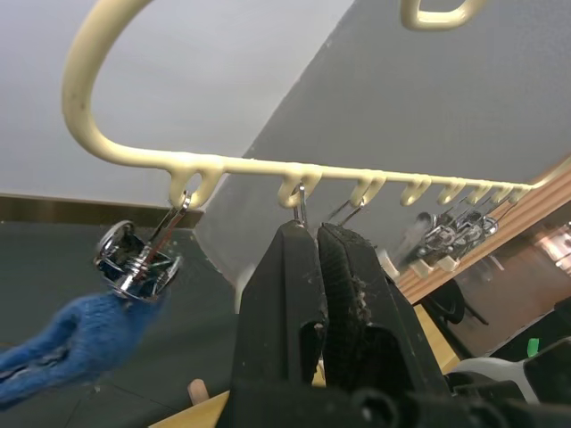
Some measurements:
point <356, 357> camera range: 2.6 in
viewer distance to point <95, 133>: 3.6 in
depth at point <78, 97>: 3.3 in
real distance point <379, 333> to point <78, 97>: 3.4 in
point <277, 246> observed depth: 3.1 in
